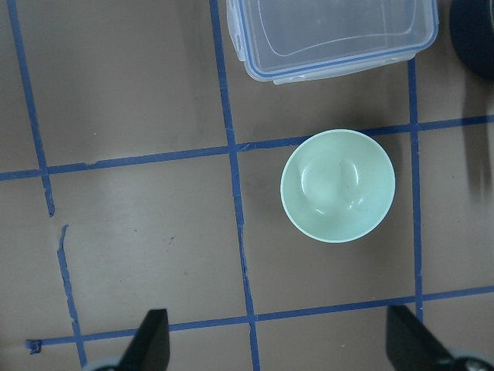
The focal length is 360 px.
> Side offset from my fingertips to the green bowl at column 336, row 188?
right by 4.1 in
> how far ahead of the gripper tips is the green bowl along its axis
roughly 12.6 in
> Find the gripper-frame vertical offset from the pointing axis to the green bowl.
up by 0.7 in
